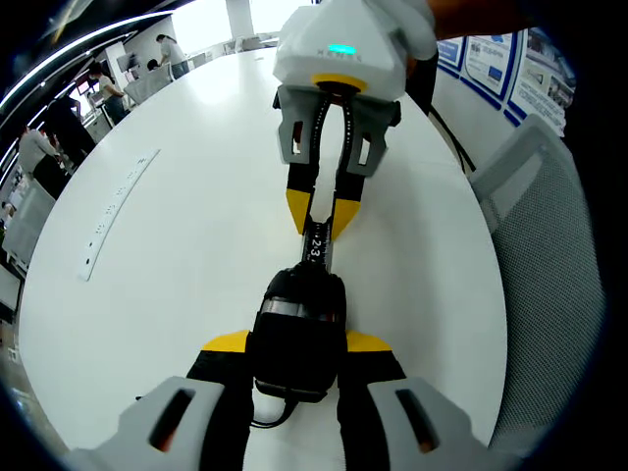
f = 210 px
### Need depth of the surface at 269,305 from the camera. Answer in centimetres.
9.6 cm.

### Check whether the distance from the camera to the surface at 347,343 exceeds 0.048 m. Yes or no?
Yes.

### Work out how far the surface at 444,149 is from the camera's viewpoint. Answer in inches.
11.4 in.

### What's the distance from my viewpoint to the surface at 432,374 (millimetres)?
132 mm.

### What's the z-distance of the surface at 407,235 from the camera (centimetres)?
20.3 cm.

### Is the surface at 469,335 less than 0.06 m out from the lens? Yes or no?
No.

